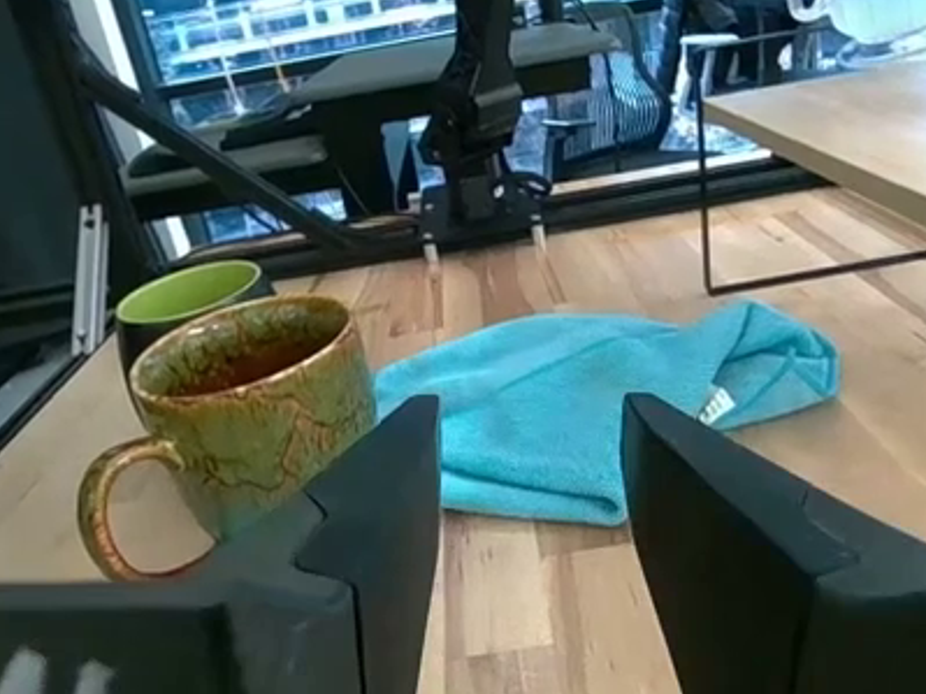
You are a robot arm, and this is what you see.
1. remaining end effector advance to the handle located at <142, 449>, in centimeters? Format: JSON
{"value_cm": 16.1}
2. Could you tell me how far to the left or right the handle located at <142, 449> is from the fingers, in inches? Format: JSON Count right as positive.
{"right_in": -5.5}
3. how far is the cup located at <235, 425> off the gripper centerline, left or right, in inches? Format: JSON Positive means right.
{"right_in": -4.0}
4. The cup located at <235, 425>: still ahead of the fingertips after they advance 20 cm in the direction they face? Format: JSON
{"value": false}
